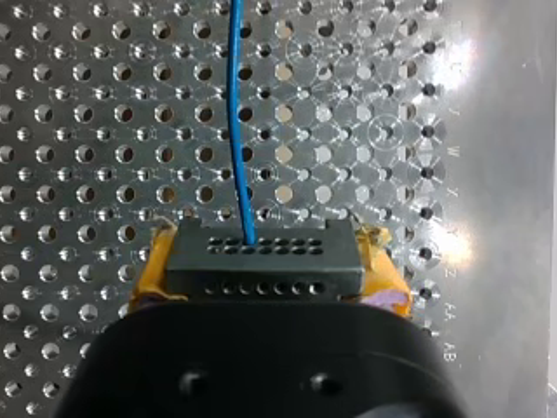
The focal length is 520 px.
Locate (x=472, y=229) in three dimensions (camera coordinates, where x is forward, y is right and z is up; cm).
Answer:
(27.4, 10.0, -1.0)

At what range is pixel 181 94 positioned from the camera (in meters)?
0.271

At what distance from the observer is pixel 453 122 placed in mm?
271

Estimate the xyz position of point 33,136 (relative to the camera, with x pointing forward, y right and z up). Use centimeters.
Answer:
(26.6, -12.5, 3.7)

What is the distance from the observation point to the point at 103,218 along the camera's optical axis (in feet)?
0.887

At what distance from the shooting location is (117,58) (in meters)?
0.265

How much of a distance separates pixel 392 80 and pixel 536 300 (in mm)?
136

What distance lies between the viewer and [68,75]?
0.265 meters

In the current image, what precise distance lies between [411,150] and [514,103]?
57 mm

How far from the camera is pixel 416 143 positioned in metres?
0.271

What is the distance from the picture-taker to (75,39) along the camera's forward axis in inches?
10.42

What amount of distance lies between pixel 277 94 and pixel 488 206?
12.2 cm

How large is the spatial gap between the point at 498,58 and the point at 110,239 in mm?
219

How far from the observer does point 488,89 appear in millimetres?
271

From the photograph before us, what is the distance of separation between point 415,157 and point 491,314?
0.091m

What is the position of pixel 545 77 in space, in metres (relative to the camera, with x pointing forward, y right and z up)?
(0.272, 0.135, 0.066)

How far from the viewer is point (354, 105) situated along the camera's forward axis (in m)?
0.269

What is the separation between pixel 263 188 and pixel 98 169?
0.280 ft
